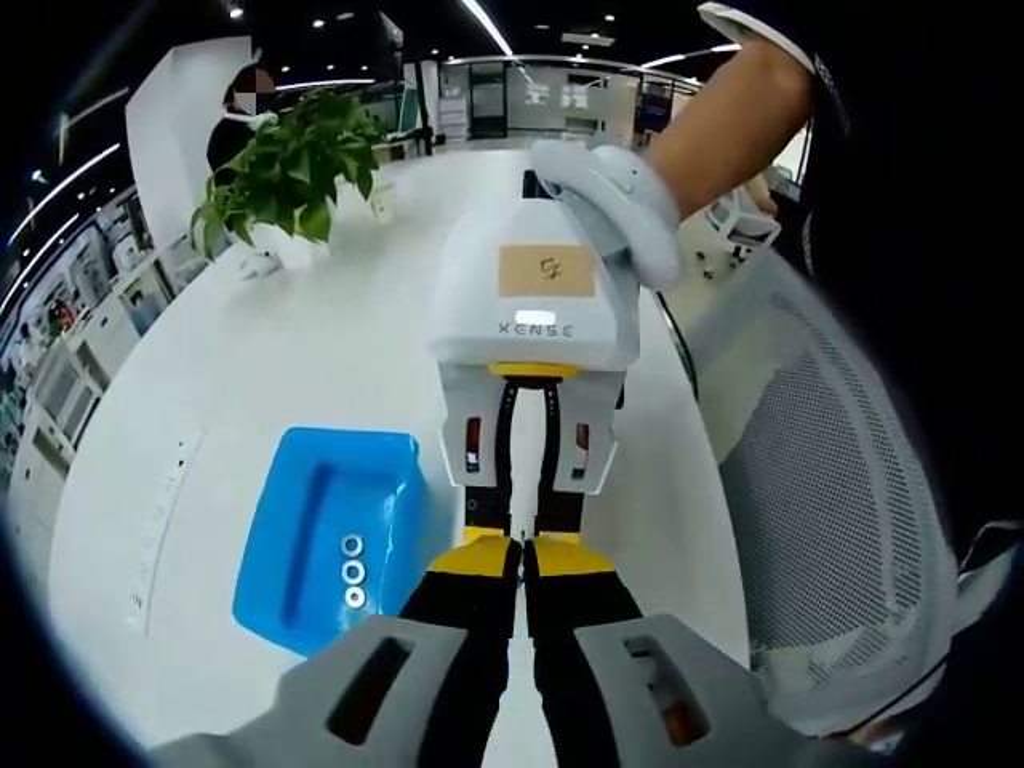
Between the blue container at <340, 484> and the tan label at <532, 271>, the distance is 0.25 m.
